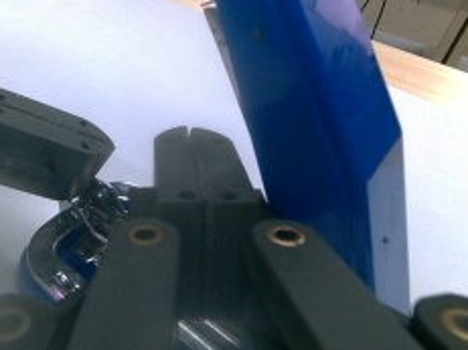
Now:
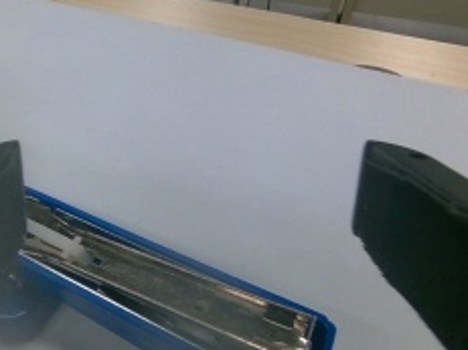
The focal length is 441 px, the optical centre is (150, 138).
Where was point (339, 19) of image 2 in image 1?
[444, 60]
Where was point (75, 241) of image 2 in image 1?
out of view
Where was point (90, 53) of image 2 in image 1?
hidden
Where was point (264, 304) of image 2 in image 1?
out of view
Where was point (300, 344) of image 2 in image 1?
out of view
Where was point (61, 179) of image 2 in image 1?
hidden
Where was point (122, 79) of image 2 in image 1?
hidden
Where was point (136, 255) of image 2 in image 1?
out of view
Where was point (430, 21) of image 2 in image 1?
out of view
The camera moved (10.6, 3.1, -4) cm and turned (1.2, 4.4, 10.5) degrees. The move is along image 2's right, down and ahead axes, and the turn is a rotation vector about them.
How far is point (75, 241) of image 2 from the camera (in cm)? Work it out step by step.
In image 1: out of view, so can't triangulate
Estimated depth ≈ 13.3 cm
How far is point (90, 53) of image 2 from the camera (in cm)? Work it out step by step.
In image 1: hidden, so can't triangulate
Estimated depth ≈ 28.5 cm
